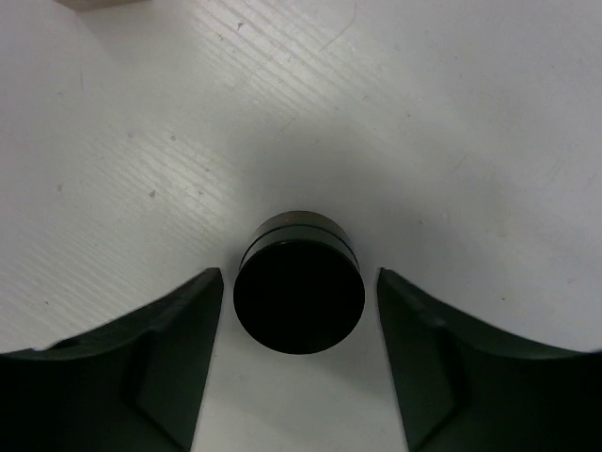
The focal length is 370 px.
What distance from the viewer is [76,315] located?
0.545 ft

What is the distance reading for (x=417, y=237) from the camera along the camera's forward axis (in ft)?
0.501

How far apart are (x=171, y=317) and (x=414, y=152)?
10.6cm

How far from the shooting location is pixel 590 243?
15.1 centimetres

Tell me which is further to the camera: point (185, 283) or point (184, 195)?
point (184, 195)

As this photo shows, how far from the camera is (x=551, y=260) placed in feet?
0.503

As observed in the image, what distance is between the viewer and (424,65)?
13.7 centimetres

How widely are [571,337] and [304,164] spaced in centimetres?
14.0

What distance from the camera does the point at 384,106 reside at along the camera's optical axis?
14.1cm

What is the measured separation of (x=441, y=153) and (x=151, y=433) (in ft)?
0.431

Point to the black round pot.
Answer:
(299,306)

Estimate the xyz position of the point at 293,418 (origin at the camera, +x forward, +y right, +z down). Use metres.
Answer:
(0.176, -0.002, 0.093)

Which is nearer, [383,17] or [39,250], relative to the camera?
[383,17]

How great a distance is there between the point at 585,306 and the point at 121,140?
0.206 m

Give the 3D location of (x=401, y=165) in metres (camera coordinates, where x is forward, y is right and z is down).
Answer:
(0.146, 0.041, -0.023)

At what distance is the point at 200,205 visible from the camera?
15.2 centimetres

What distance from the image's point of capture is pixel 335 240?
13.0 centimetres
